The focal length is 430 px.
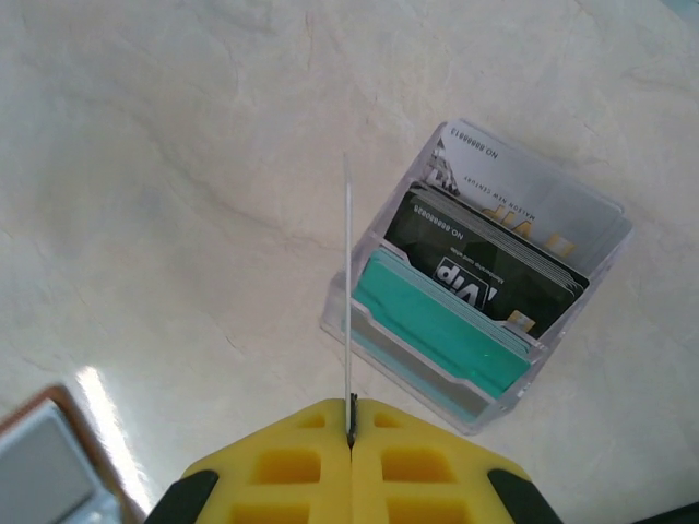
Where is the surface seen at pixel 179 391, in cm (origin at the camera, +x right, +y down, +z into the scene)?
(-9.7, 7.5, 25.2)

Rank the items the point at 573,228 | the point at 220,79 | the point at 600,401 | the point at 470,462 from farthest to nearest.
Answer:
the point at 220,79 > the point at 600,401 > the point at 573,228 > the point at 470,462

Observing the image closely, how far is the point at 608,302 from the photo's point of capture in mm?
244

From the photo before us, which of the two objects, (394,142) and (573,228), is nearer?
(573,228)

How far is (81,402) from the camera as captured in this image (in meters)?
0.255

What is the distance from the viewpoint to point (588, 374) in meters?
0.235

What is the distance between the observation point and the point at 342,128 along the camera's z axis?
29.1cm

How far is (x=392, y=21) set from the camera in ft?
1.023

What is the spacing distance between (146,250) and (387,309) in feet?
0.541

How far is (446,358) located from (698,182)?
19.6 cm

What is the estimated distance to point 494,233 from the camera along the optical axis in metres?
0.198

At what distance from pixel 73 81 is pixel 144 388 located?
0.240 metres

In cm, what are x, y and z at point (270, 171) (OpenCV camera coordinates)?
(-4.9, -6.1, 28.6)

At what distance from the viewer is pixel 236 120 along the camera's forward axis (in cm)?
30.0

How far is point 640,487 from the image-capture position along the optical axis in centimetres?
21.8

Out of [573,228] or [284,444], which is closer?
[284,444]

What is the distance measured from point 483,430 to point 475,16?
279 millimetres
